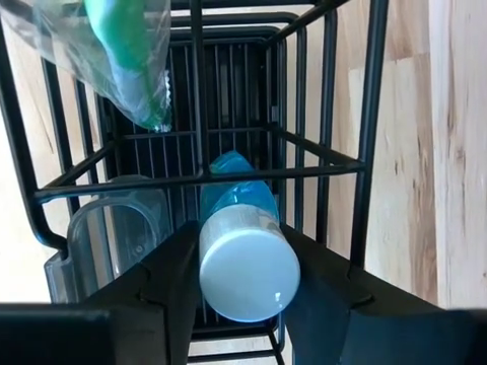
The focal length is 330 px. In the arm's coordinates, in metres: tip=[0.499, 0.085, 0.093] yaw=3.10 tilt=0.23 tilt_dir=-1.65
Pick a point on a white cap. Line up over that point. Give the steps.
White cap: at (247, 266)
Where the gripper would land: (236, 242)
Offset right in the picture ≈ -0.001 m
Offset up in the picture ≈ 0.005 m (as if seen from straight overhead; perspective puts the point's pixel below the landing spot)
Picture right, in the arm's axes = (cos(yaw), sin(yaw)) = (cos(3.10), sin(3.10)) = (-0.999, 0.042)
Picture up, in the arm's axes = (-sin(yaw), cos(yaw)) = (-0.042, -0.999)
Move = offset right * picture right + offset up * picture up = -0.001 * (-0.999, 0.042) + 0.005 * (-0.042, -0.999) = (0.001, -0.005) m
Goal = tip + move = (0.499, 0.085) + (0.001, -0.005) = (0.500, 0.080) m
Distance to move = sqrt(0.001^2 + (-0.005)^2) = 0.005 m
Lined up already (within 0.02 m)? 0.005 < 0.02, so yes
